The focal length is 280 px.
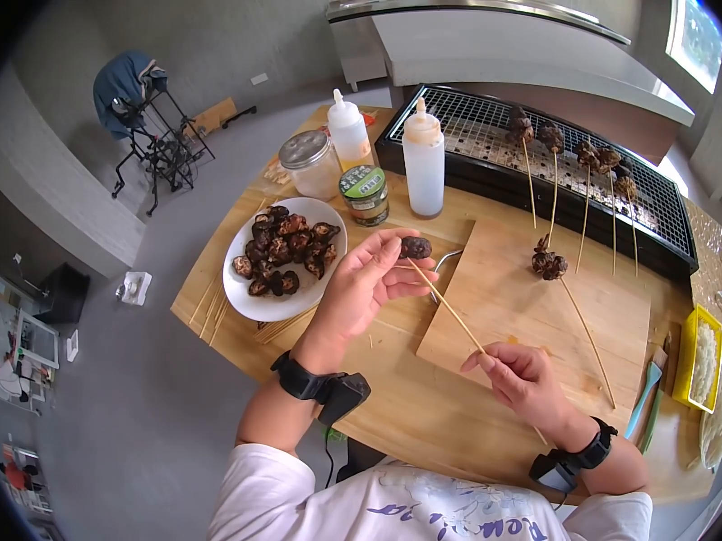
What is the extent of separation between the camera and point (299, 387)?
0.837ft

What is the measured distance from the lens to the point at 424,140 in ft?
0.901

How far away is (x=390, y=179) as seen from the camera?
0.437m

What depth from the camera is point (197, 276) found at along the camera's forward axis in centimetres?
44.7

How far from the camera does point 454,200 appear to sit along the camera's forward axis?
1.328 feet

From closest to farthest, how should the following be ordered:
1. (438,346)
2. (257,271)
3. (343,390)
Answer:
(343,390)
(438,346)
(257,271)

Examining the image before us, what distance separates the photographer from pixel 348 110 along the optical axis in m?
0.318

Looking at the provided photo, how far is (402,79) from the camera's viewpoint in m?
0.483

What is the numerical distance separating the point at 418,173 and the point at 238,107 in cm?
267.7

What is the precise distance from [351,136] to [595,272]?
15.31 inches

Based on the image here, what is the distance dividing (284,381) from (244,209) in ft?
1.166

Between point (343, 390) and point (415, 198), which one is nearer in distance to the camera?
point (343, 390)

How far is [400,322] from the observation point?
33.5cm

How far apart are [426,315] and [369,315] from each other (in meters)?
0.091

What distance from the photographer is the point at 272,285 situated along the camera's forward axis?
0.388 meters

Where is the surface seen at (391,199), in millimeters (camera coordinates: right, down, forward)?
(48, -114, 432)

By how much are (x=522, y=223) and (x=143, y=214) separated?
8.688 feet

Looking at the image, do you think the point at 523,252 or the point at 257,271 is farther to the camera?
the point at 257,271

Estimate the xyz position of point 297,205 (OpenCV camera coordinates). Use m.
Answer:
(-0.099, -0.100, 0.415)

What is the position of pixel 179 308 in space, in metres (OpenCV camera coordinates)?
(-0.330, 0.066, 0.424)

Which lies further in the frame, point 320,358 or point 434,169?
point 434,169

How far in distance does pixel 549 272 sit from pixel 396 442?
26.9 cm

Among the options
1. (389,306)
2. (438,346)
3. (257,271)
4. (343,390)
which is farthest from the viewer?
(257,271)
